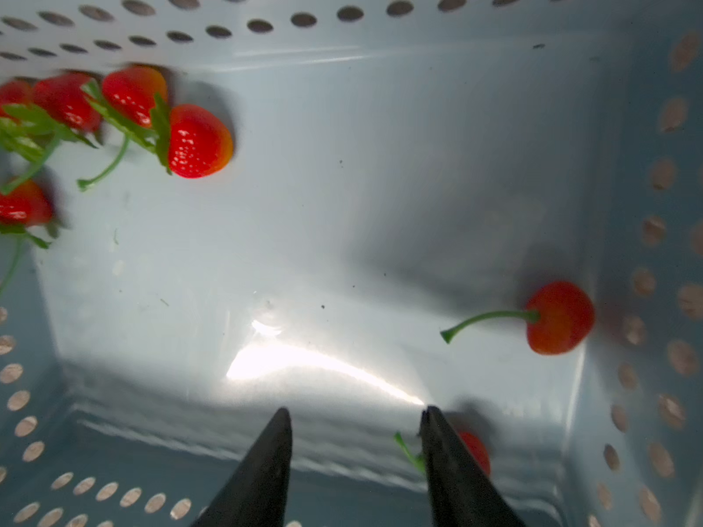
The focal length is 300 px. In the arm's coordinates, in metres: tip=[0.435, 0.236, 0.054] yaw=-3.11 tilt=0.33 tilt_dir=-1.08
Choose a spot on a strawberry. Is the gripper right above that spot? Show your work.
Strawberry: pixel (57, 92)
Going straight down, the gripper lands at: (377, 362)
Gap right in the picture ≈ -0.133 m
Gap up in the picture ≈ 0.108 m
Picture right, in the arm's axes = (cos(yaw), sin(yaw)) = (cos(-3.11), sin(-3.11)) = (-1.000, -0.032)
Picture up, in the arm's axes = (-sin(yaw), cos(yaw)) = (0.032, -1.000)
Move = gap right * picture right + gap up * picture up = -0.133 * (-1.000, -0.032) + 0.108 * (0.032, -1.000) = (0.136, -0.104) m
Target = tip + move = (0.435, 0.236) + (0.136, -0.104) = (0.571, 0.132) m
Length of the move = sqrt(0.136^2 + (-0.104)^2) = 0.171 m
Lined up (within 0.02 m)? 0.171 >= 0.02, so no
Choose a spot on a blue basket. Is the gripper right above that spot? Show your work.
Blue basket: pixel (476, 150)
Going straight down, the gripper lands at: (377, 362)
Gap right in the picture ≈ 0.037 m
Gap up in the picture ≈ 0.085 m
Picture right, in the arm's axes = (cos(yaw), sin(yaw)) = (cos(-3.11), sin(-3.11)) = (-1.000, -0.032)
Picture up, in the arm's axes = (-sin(yaw), cos(yaw)) = (0.032, -1.000)
Move = gap right * picture right + gap up * picture up = 0.037 * (-1.000, -0.032) + 0.085 * (0.032, -1.000) = (-0.034, -0.086) m
Target = tip + move = (0.435, 0.236) + (-0.034, -0.086) = (0.401, 0.150) m
Length of the move = sqrt((-0.034)^2 + (-0.086)^2) = 0.092 m
Lined up (within 0.02 m)? 0.092 >= 0.02, so no
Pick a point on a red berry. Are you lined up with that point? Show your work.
Red berry: pixel (201, 136)
Going straight down, the gripper lands at: (377, 362)
Gap right in the picture ≈ -0.068 m
Gap up in the picture ≈ 0.090 m
Picture right, in the arm's axes = (cos(yaw), sin(yaw)) = (cos(-3.11), sin(-3.11)) = (-1.000, -0.032)
Picture up, in the arm's axes = (-sin(yaw), cos(yaw)) = (0.032, -1.000)
Move = gap right * picture right + gap up * picture up = -0.068 * (-1.000, -0.032) + 0.090 * (0.032, -1.000) = (0.071, -0.088) m
Target = tip + move = (0.435, 0.236) + (0.071, -0.088) = (0.506, 0.148) m
Length of the move = sqrt(0.071^2 + (-0.088)^2) = 0.113 m
Lined up (within 0.02 m)? 0.113 >= 0.02, so no
